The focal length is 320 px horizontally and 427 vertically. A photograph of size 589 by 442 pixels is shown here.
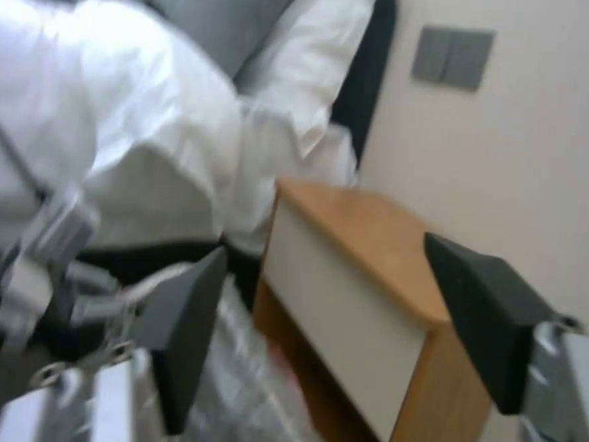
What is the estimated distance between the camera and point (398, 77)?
831 mm

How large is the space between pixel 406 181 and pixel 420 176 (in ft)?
0.14

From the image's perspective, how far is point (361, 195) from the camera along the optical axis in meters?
0.77

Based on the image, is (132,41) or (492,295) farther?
(132,41)

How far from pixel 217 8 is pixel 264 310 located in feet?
1.69

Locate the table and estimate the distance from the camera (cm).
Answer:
(368, 239), 53.2 cm

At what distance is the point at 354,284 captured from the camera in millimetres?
484

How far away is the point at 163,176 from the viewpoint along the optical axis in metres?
0.54

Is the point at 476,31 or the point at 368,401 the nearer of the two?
the point at 368,401

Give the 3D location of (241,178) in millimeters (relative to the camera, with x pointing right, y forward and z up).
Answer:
(-115, 704, 69)

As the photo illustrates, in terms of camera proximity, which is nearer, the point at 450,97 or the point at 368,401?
the point at 368,401

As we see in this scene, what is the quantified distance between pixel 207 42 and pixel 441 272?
712 millimetres

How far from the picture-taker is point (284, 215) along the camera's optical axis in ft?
2.09

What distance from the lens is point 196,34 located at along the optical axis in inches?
28.26

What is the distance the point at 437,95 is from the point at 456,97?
5.0 centimetres

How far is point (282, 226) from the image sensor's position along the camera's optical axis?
64.3 centimetres

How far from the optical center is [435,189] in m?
0.74

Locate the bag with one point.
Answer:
[249, 399]

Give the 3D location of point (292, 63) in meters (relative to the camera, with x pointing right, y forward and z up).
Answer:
(-0.006, 0.784, 0.287)
